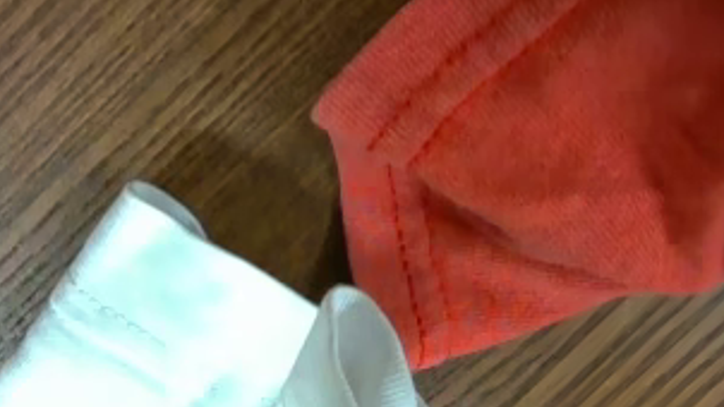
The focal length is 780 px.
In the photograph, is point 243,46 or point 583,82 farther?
point 243,46

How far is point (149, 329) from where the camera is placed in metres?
0.13

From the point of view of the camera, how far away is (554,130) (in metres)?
0.10

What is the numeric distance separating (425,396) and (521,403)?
0.061ft

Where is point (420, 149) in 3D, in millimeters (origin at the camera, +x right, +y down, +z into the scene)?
(8, -7, 102)

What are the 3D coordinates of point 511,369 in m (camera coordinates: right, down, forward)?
(0.028, 0.031, 0.145)

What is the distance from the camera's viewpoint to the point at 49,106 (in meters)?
0.13

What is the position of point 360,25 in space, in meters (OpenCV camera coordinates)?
(0.000, -0.029, 0.128)

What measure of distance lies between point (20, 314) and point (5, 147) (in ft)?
0.10

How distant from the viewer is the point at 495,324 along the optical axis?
0.441 ft

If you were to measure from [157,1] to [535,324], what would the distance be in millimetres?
83

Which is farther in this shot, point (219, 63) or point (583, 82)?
point (219, 63)

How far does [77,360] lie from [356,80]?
0.07 m

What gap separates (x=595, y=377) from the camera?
0.479ft

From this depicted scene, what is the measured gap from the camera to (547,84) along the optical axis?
10.0 cm

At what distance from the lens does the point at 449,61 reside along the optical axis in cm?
10.1

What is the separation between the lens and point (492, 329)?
13.4 cm

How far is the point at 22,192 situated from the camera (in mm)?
132

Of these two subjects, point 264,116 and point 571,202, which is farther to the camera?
point 264,116

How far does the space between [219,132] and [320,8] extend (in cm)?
2.6
